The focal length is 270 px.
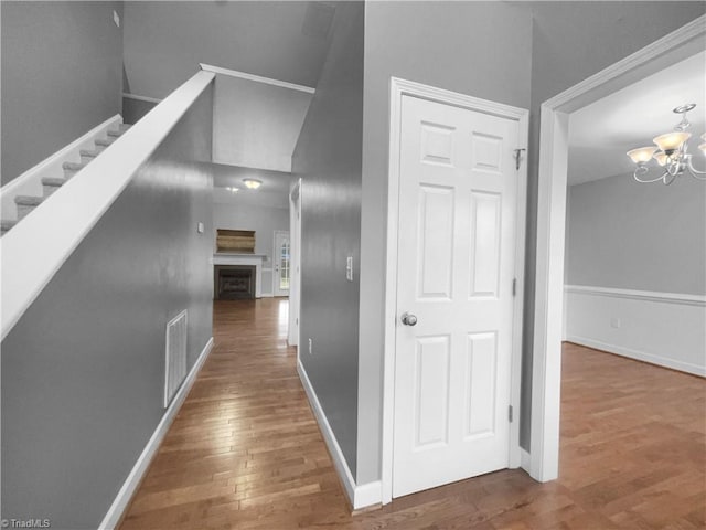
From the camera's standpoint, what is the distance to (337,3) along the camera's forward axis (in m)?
2.07

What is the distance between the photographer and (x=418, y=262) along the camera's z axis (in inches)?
55.9

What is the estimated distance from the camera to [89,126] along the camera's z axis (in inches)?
111

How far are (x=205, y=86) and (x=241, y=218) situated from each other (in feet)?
20.2

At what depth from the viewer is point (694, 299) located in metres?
3.18

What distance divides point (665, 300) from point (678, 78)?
2832 millimetres

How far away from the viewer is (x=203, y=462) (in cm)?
166

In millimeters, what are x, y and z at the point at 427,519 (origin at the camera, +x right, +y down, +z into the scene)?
(357, 1219, 1301)

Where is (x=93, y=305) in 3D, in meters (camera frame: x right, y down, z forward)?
(-1.03, 0.16, 1.08)

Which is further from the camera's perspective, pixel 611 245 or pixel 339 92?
pixel 611 245

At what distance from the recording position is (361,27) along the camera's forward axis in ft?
4.41

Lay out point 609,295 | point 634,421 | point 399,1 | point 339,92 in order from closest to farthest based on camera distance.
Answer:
point 399,1
point 339,92
point 634,421
point 609,295

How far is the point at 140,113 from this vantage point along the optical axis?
12.7 feet

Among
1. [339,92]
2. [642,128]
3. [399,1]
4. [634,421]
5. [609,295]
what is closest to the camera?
[399,1]

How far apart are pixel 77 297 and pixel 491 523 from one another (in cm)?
202

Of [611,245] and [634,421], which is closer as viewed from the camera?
[634,421]

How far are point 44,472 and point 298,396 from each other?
1807 millimetres

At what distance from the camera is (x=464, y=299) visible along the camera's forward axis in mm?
1518

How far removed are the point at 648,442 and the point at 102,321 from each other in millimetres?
3417

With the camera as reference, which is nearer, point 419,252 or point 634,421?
point 419,252

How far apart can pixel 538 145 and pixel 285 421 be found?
2.55m

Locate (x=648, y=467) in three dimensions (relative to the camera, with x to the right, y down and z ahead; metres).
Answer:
(1.83, 1.26, 1.68)

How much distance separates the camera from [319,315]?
217 cm
